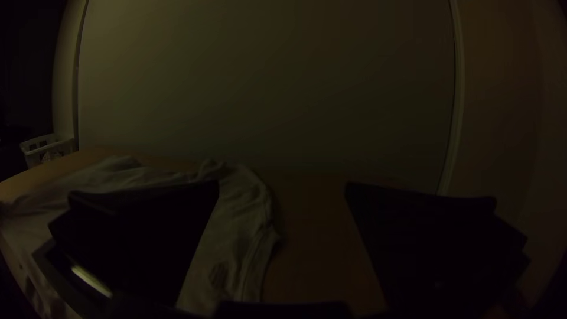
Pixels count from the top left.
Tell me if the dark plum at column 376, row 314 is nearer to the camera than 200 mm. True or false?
No dark plum in this image
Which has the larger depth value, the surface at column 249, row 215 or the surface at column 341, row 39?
surface at column 341, row 39
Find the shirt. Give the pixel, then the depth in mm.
column 237, row 236, 272 mm
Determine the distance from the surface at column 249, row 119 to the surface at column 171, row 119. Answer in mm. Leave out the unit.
284
